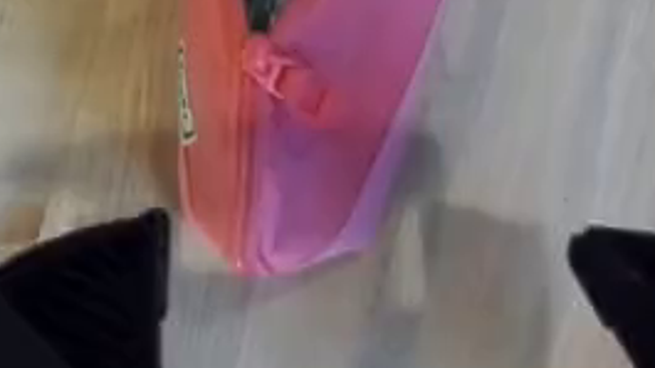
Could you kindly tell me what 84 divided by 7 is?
It is 12
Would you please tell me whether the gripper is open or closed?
The gripper appears to be open, with its two dark fingers set apart.
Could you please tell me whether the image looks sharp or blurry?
Rather blurry
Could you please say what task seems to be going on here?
The robot may be about to handle a zippered pouch or bag, though the exact task isn't clear.
Depth of the bag at 339,28 from the viewer? In inches, please. Round it.
12 inches.
Can you estimate how far point 194,221 is from the bag at 339,28? In inches, please. Round it.
4 inches.
